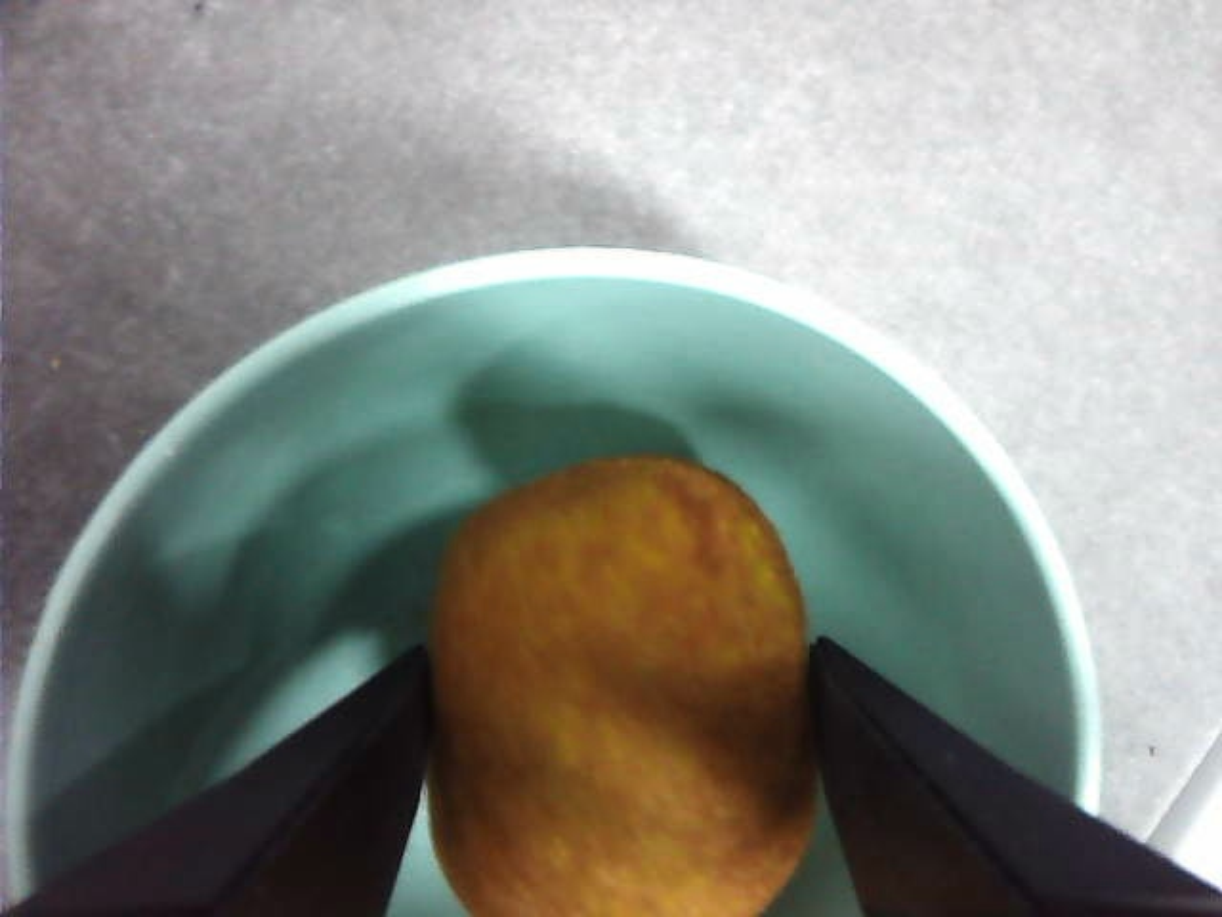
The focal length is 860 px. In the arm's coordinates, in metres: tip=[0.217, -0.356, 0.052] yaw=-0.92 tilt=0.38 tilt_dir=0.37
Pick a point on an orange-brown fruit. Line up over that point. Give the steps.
Orange-brown fruit: at (621, 669)
Going straight down, the gripper lands at: (632, 668)
Error right in the image: about -0.004 m
Error up in the image: about 0.005 m
Image right, in the arm's axes = (cos(yaw), sin(yaw)) = (cos(-0.92), sin(-0.92)) = (0.606, -0.796)
Image up, in the arm's axes = (-sin(yaw), cos(yaw)) = (0.796, 0.606)
Move = error right * image right + error up * image up = -0.004 * (0.606, -0.796) + 0.005 * (0.796, 0.606) = (0.002, 0.006) m
New position = tip + move = (0.217, -0.356) + (0.002, 0.006) = (0.219, -0.350) m
Distance to move = sqrt(0.002^2 + 0.006^2) = 0.006 m
Lined up already (within 0.02 m)? 0.006 < 0.02, so yes
